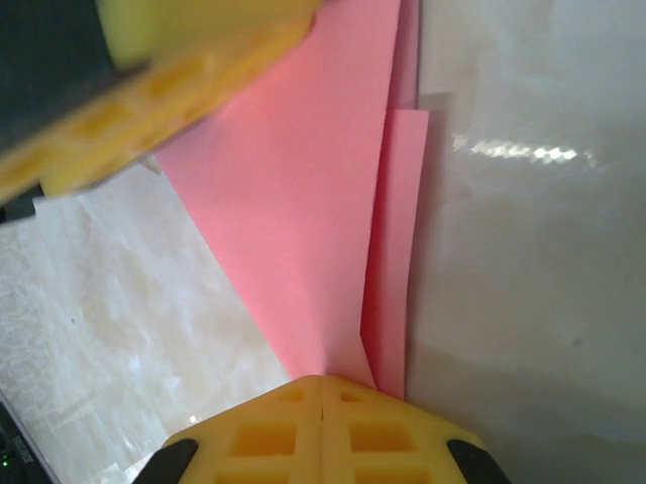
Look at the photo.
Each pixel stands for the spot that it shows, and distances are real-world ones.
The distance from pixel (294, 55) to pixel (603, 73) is 2.0 inches.
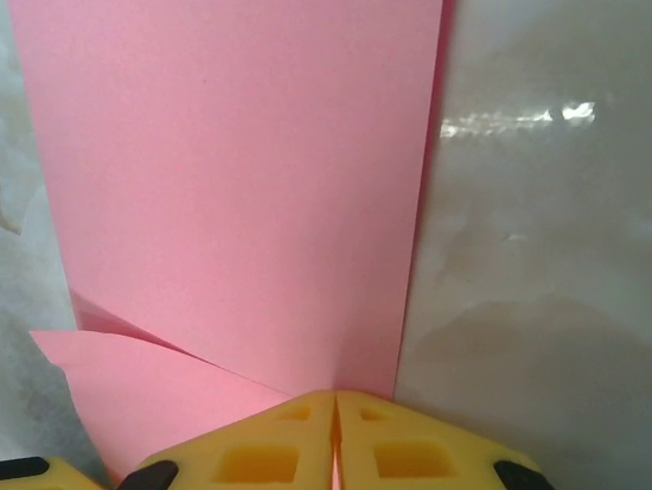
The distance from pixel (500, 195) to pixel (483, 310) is 0.7 inches.
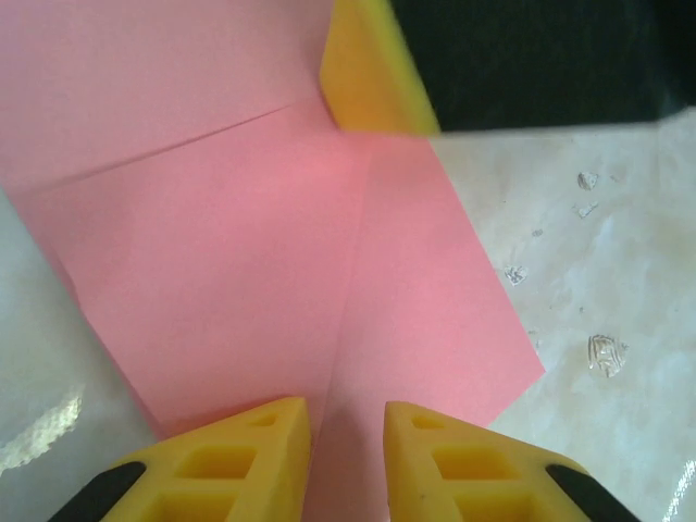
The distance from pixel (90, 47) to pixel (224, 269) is 2.1 inches.
